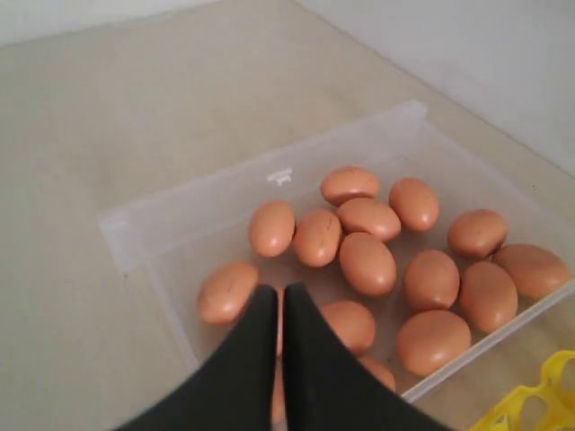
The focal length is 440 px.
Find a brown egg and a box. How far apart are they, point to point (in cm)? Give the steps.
Brown egg: pixel (434, 337), depth ~ 31.1 cm
Box: pixel (186, 229), depth ~ 42.1 cm
Difference across the image ~ 20.9 cm
Depth difference = 42.1 - 31.1 = 11.0 cm
Distance = sqrt(difference across the image**2 + depth difference**2) = sqrt(20.9**2 + 11.0**2) = 23.6 cm
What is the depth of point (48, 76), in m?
0.65
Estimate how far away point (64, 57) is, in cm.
69.5
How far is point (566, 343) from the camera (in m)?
0.36
